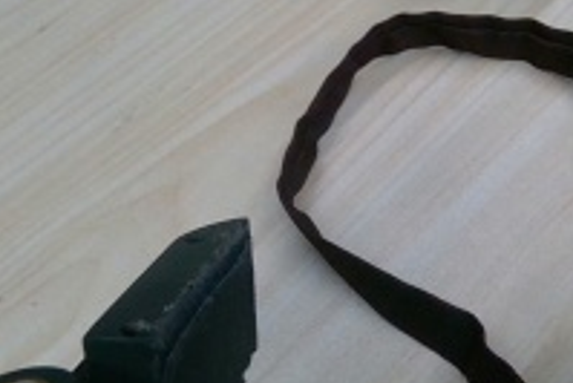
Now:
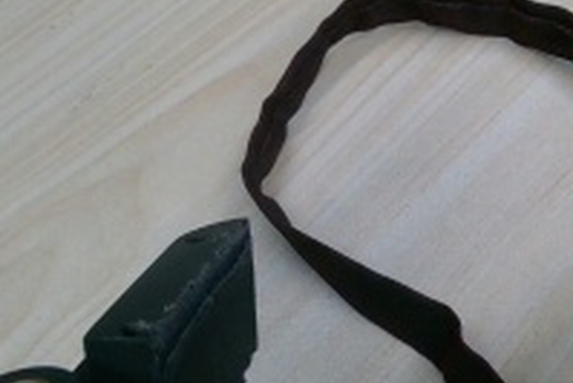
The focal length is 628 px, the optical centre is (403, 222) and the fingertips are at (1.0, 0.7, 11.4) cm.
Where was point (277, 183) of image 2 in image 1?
[309, 198]
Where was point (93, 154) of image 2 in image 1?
[135, 171]
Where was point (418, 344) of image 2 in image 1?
[444, 350]
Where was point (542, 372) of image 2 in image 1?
[562, 378]
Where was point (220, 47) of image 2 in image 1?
[254, 70]
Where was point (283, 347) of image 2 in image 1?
[315, 352]
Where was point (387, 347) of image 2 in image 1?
[414, 352]
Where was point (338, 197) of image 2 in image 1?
[367, 211]
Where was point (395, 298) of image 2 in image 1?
[421, 306]
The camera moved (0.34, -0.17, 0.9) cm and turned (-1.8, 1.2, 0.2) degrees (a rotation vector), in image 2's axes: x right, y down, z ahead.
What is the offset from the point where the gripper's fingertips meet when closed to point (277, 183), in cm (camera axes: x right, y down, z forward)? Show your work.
In image 1: (309, 198)
Lens distortion: small
Without the rotation = (309, 198) rotated by (1.8, -1.2, -0.2) degrees = (295, 178)
Disparity in x = 295 - 277 = 18 px
Pixels from centre = 295 - 403 = -108 px
Depth = (focal length × move right - pixels from centre × move ahead) / disparity = (628 × 0.34 - (-108) × 0.9) / 18 = (213.52 - (-97.2)) / 18 = 310.72 / 18 = 17.3 cm
Right of the camera = (x - centre x) × depth / focal length = (277 - 403) × 17.3 / 628 = -3.5 cm
Down from the camera = (y - centre y) × depth / focal length = (183 - 222) × 17.3 / 628 = -1.1 cm
Offset = (right, down, depth) - fingertips = (-3.5, -1.1, 17.3) - (1.0, 0.7, 11.4) = (-4.5, -1.8, 5.9) cm
Is that point where the fingertips would close? no
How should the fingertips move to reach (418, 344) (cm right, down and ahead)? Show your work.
In image 1: (444, 350)
Lens distortion: small
Without the rotation = (444, 350) rotated by (1.8, -1.2, -0.2) degrees = (431, 329)
Disparity in y = 329 - 344 = -15 px
Pixels from centre = 329 - 222 = 107 px
Depth = (focal length × move down - pixels from centre × move ahead) / disparity = (628 × (-0.17) - 107 × 0.9) / (-15) = (-106.76 - 96.3) / (-15) = -203.06 / (-15) = 13.5 cm
Right of the camera = (x - centre x) × depth / focal length = (418 - 403) × 13.5 / 628 = 0.3 cm
Down from the camera = (y - centre y) × depth / focal length = (344 - 222) × 13.5 / 628 = 2.6 cm
Offset = (right, down, depth) - fingertips = (0.3, 2.6, 13.5) - (1.0, 0.7, 11.4) = (-0.7, 1.9, 2.1) cm
Is that point where the fingertips would close? no
